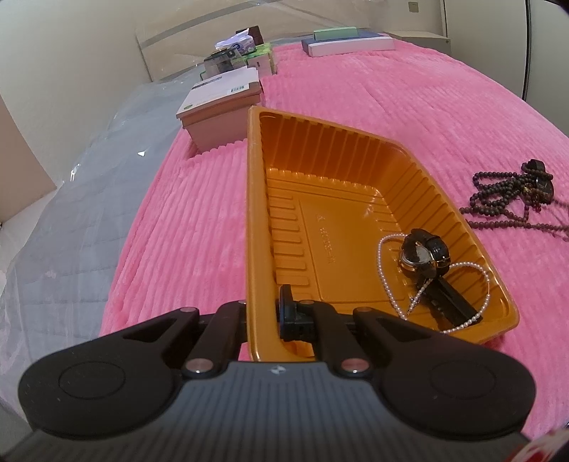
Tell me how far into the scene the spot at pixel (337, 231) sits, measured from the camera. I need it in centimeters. 24.8cm
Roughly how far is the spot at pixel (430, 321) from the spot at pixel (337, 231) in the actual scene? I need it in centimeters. 12.3cm
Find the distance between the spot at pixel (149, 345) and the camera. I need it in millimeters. 65mm
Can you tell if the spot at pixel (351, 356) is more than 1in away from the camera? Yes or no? Yes
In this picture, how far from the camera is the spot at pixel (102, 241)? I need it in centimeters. 40.4cm
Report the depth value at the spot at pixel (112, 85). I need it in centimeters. 109.7cm
